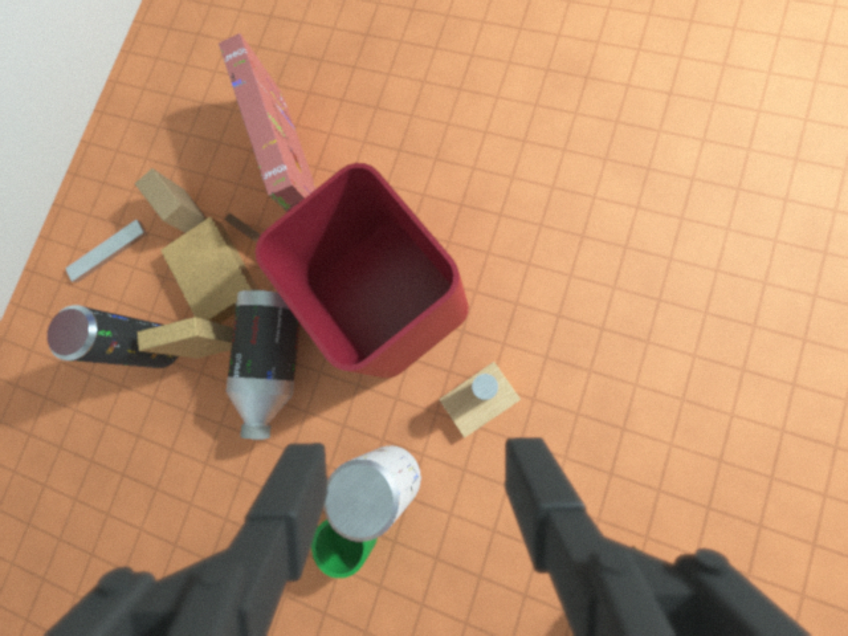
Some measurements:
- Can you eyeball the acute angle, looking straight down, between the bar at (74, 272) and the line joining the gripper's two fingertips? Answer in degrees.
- 31 deg.
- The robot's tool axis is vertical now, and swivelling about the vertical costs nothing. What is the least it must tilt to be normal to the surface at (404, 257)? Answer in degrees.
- 0 deg.
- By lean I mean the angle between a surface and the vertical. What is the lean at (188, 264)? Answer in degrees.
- 90 deg.
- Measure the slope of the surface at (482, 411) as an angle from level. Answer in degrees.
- 0 deg.
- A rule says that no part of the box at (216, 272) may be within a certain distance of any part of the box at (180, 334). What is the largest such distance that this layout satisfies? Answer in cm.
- 1.2 centimeters.
